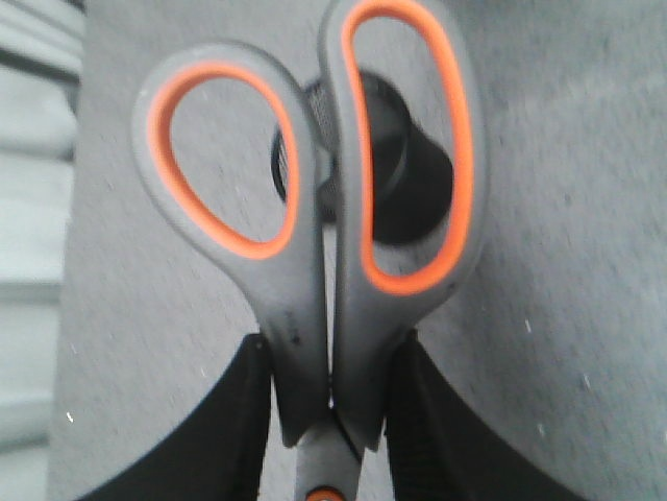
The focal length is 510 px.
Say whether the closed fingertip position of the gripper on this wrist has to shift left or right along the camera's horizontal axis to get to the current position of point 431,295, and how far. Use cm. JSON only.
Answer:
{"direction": "right", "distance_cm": 2.1}

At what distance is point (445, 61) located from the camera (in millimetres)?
104

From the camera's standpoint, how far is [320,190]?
0.108 m

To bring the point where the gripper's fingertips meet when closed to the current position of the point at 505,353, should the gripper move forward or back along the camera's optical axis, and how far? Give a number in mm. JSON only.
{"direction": "forward", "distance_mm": 198}

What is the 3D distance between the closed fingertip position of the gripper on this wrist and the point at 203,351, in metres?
0.338

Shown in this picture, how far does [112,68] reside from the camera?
57.1 cm

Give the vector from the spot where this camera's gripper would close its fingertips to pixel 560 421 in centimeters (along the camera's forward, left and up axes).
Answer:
(17.7, -12.8, -7.5)

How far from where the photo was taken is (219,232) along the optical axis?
10.9cm

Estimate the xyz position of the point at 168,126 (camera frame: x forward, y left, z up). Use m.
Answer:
(0.110, 0.035, 0.022)

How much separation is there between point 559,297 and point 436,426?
0.257 meters

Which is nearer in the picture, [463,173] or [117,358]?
[463,173]

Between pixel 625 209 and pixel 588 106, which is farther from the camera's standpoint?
pixel 588 106

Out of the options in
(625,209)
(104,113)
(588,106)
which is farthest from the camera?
(104,113)

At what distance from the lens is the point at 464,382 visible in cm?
32.3

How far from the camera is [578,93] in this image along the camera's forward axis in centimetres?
32.6

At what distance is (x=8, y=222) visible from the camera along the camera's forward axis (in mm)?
497

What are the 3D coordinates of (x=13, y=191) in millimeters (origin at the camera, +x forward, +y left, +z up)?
(506, 313, 37)

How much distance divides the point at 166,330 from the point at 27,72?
350 mm

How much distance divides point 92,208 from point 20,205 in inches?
2.50

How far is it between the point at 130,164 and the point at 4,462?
0.297 meters

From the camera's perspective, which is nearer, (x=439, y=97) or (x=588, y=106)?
(x=588, y=106)

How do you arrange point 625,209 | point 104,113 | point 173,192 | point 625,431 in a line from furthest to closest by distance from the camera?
point 104,113 > point 625,209 > point 625,431 > point 173,192

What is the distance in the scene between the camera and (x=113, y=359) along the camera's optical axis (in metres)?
0.479

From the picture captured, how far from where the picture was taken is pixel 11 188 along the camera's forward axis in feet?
1.659

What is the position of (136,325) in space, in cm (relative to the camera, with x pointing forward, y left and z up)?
(47.3, 18.2, -8.7)
